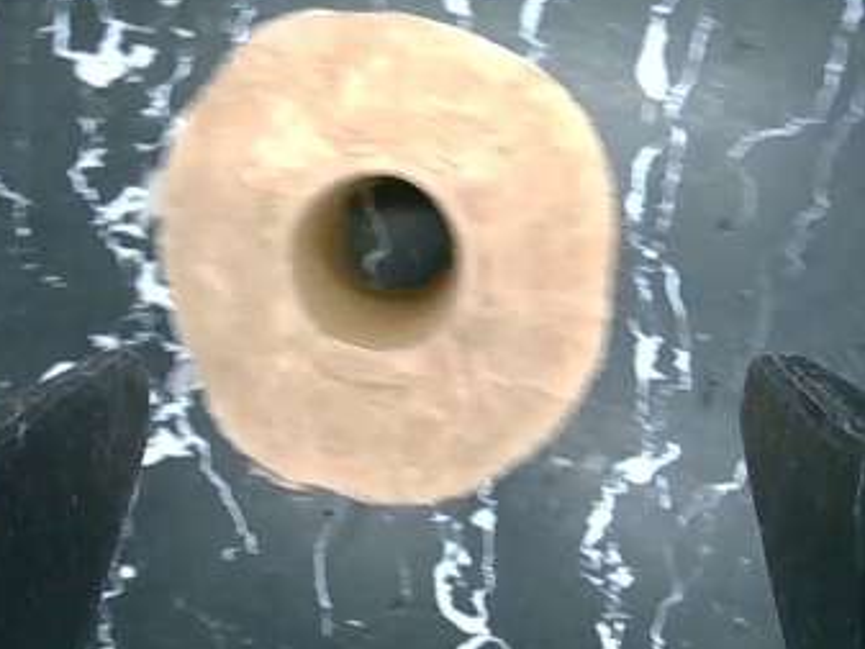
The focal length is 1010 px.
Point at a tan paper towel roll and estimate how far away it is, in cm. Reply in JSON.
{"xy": [358, 391], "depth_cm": 23.6}
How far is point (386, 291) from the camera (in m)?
0.336
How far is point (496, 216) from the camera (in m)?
0.235
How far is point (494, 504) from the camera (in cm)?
35.0
